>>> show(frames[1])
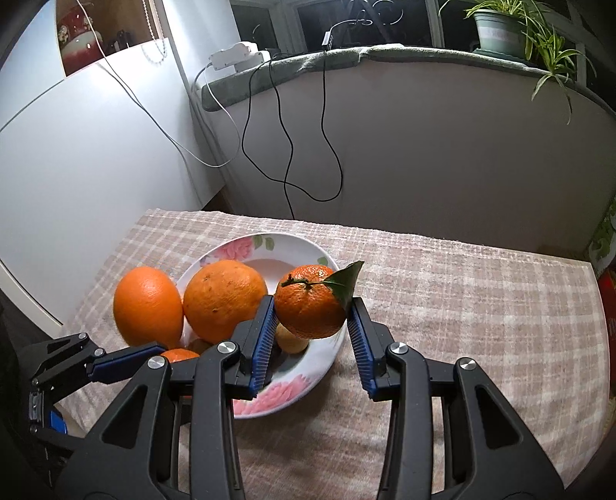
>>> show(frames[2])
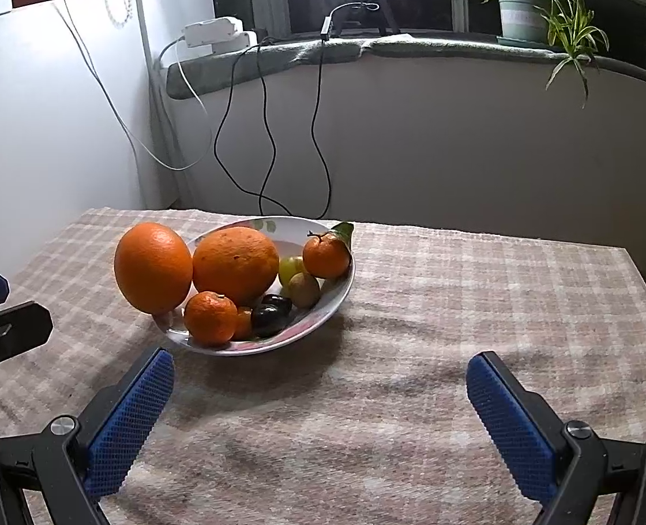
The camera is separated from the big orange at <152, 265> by 9 in.
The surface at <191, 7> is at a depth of 27 in.
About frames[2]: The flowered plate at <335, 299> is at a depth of 10 in.
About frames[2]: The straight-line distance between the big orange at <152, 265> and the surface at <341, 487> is 8 in.
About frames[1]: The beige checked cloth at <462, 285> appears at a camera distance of 7 in.
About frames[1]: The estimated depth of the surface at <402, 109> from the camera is 15 in.
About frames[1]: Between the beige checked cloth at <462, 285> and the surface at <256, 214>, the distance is 26 in.
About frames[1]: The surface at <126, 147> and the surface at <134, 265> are 11 in apart.
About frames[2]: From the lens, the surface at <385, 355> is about 10 in away.
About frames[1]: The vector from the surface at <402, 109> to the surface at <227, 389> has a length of 19 in.
